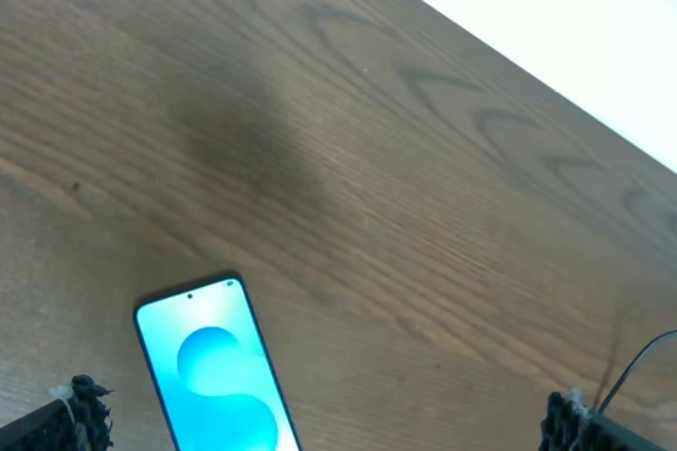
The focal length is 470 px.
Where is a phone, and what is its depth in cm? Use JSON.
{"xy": [219, 394], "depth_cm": 30.3}
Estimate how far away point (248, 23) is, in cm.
38.8
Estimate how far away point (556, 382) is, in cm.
45.1
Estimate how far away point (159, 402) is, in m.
0.294
